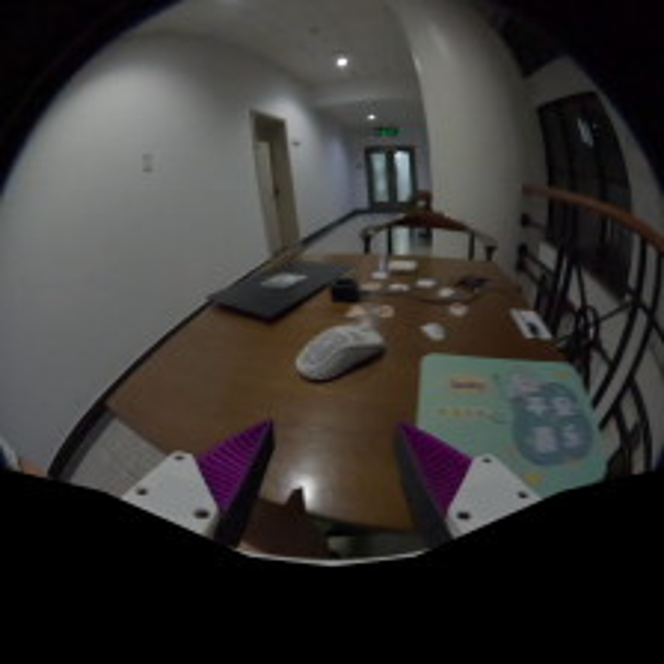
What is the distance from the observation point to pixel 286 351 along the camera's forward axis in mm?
377

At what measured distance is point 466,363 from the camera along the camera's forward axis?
309 millimetres

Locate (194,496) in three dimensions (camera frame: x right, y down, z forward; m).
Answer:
(-0.050, 0.060, 0.069)

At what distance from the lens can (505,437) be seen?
0.206 m

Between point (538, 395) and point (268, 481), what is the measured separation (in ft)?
1.055

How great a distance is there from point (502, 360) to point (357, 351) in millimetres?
207

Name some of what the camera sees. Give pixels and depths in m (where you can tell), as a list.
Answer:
- laptop [268, 291]
- long wooden table [223, 372]
- green mat [505, 404]: 0.240 m
- mouse [339, 351]: 0.319 m

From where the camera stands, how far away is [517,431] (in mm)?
207

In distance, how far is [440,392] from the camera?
0.276 metres

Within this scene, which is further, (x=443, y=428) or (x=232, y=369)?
(x=232, y=369)

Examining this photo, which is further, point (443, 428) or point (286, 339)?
point (286, 339)

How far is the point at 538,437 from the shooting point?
0.191 m

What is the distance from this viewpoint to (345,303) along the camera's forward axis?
1.592 ft

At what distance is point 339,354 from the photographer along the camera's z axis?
1.046 ft

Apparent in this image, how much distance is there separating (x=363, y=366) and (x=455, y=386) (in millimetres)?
121

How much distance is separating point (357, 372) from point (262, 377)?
125mm

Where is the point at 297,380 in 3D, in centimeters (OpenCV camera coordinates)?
(-4.4, 6.3, 32.1)

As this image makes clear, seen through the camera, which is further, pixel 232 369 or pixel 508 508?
pixel 232 369
